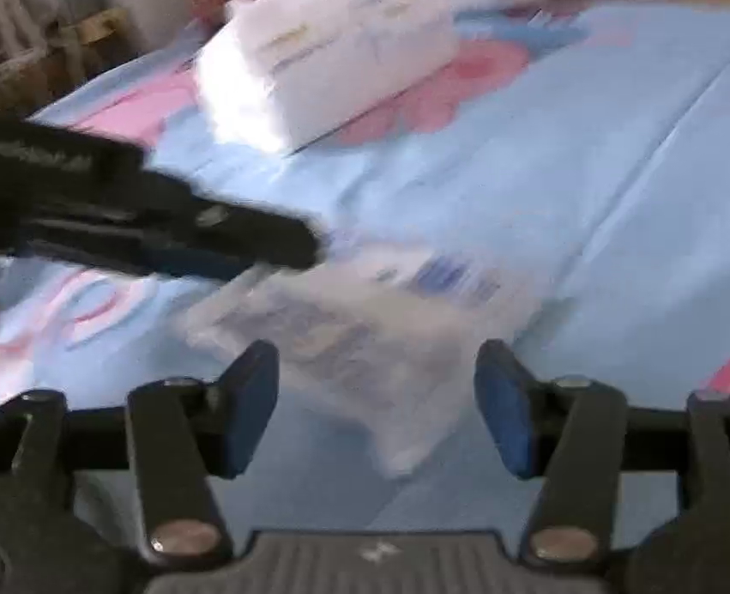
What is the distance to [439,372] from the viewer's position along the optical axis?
19.2 cm

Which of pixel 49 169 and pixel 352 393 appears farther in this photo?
pixel 352 393

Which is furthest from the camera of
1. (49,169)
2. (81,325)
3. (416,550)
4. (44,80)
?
(44,80)

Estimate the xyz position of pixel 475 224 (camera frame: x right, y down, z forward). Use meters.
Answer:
(0.043, -0.028, 0.248)

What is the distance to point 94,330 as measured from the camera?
26.7 centimetres

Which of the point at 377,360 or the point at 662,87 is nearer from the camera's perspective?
the point at 377,360

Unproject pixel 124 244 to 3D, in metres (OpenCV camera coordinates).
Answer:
(-0.066, -0.013, 0.167)

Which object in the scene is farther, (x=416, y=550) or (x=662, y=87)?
(x=662, y=87)

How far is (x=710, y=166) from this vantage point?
23.2cm

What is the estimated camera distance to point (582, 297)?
7.77 inches

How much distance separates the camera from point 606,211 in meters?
0.23

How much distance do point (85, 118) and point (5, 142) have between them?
472mm

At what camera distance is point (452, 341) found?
20.0cm

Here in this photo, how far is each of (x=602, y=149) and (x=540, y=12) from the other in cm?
26.4

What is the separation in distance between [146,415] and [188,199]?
9.0 cm

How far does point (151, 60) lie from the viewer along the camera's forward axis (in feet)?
2.22

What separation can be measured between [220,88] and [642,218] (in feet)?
0.80

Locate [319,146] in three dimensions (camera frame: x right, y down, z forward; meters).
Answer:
(-0.025, -0.083, 0.347)

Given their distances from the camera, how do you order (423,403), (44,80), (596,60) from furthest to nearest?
(44,80) → (596,60) → (423,403)

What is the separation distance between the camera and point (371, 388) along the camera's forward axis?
196 mm

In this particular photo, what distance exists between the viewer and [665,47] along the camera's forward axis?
1.147ft

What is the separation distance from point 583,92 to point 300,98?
155mm

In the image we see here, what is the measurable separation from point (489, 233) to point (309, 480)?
0.12 m
